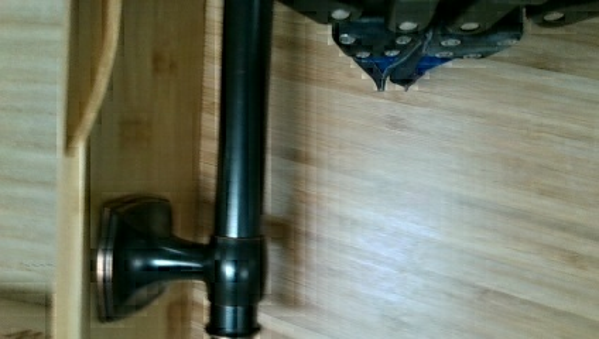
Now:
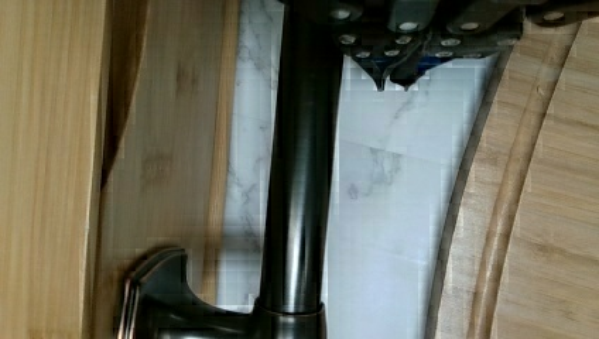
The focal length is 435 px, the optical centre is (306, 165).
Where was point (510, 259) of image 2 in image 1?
hidden
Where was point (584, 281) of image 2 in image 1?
hidden
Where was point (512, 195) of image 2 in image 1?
hidden
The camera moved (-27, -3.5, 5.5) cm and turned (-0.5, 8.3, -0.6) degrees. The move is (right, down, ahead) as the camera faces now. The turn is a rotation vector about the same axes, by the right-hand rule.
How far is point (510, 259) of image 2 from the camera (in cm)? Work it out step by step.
In image 1: hidden, so can't triangulate
Depth ≈ 20.8 cm
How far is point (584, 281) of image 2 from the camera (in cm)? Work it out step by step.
In image 1: hidden, so can't triangulate
Depth ≈ 20.5 cm
